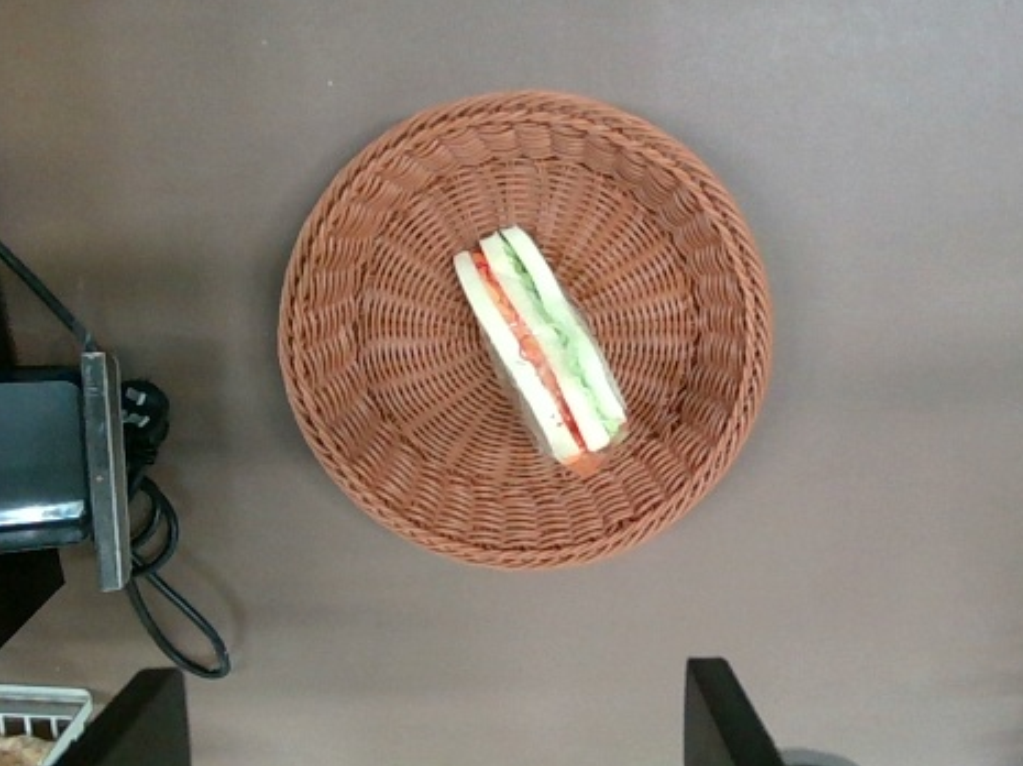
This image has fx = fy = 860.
Which would leave less of the scene visible when the robot holds it up to its camera, the basket @ (408,421) or the sandwich? the basket
Suppose a drawer is sized exactly for the basket @ (408,421). Could the sandwich go in it? yes
